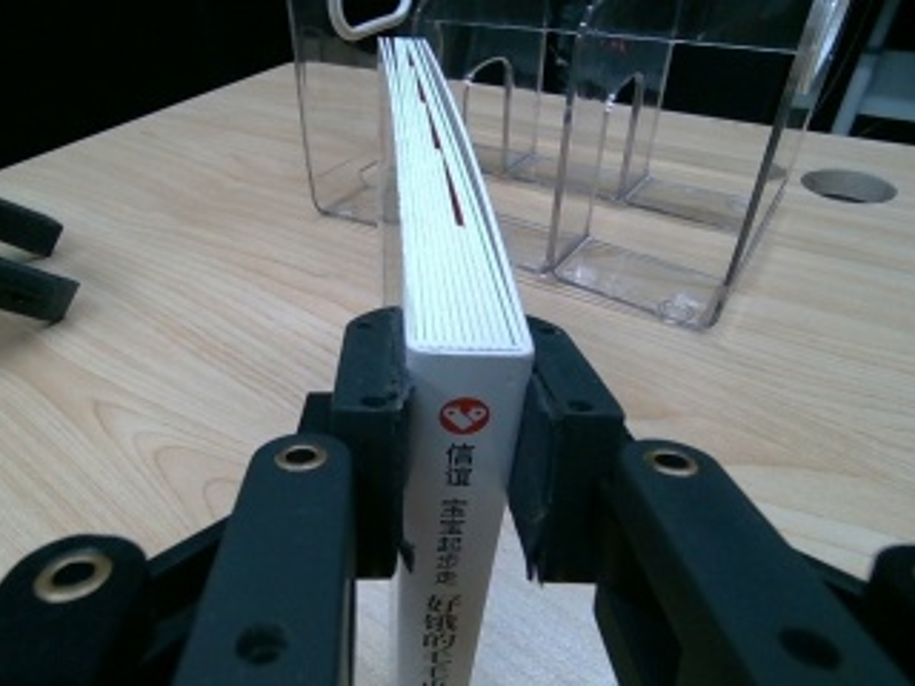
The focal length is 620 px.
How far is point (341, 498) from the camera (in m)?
0.06
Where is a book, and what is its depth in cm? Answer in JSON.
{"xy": [444, 215], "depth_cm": 11.2}
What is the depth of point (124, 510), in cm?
22.2
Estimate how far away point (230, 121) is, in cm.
54.7
